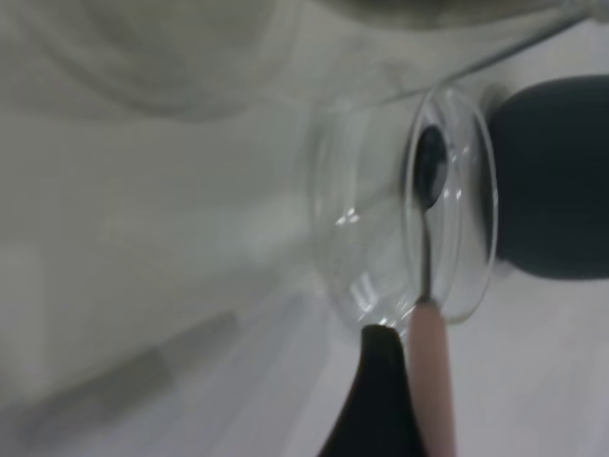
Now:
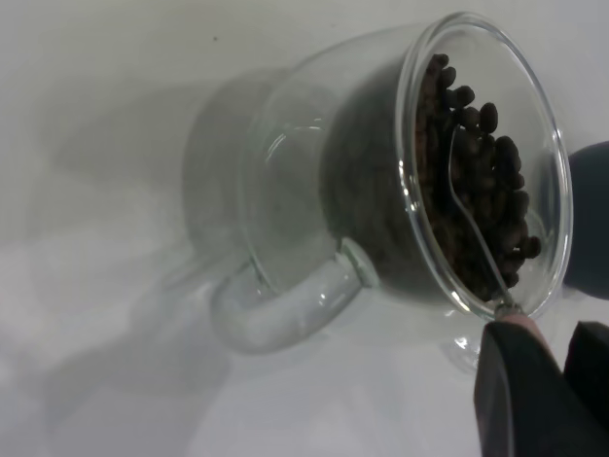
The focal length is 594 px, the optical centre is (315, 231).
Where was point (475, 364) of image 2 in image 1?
[382, 278]
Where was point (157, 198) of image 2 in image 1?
out of view
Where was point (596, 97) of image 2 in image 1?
[546, 64]
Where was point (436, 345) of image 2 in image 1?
[339, 224]
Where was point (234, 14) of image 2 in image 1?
out of view
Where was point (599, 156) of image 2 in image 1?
[566, 78]
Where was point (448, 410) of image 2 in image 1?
[337, 325]
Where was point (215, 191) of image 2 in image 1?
out of view
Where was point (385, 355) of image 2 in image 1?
[265, 195]
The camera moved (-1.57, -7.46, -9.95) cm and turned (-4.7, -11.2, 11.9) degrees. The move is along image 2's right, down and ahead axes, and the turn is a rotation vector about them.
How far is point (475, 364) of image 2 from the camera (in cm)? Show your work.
Match in image 1: (382, 278)
Lens distortion: small
Corrected for the turn = (382, 278) rotated by (4.7, 11.2, -11.9) degrees = (506, 203)
Parallax in y = 203 − 364 = -161 px
Pixels from centre = 203 − 231 = -28 px
Depth = (focal length × move down − pixels from centre × move ahead) ÷ parallax = (594 × (-7.46) − (-28) × (-9.95)) ÷ (-161) = (-4431.24 − 278.6) ÷ (-161) = -4709.84 ÷ (-161) = 29.3 cm
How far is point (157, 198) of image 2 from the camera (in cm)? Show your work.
Match in image 1: out of view, so can't triangulate
Estimated depth ≈ 18.9 cm
